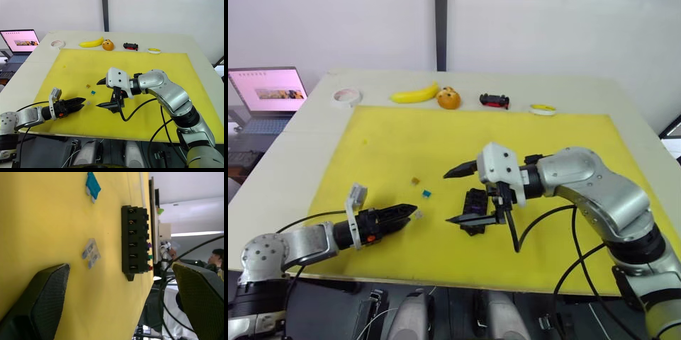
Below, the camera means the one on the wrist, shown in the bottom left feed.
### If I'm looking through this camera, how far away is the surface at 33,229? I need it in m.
0.070 m

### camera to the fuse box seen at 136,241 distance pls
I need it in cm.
21.3 cm

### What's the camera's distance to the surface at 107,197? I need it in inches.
6.8 in

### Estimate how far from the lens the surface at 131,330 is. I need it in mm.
234 mm

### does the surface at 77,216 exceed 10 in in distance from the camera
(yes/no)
no

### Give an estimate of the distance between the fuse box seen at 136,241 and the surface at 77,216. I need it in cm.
11.9 cm

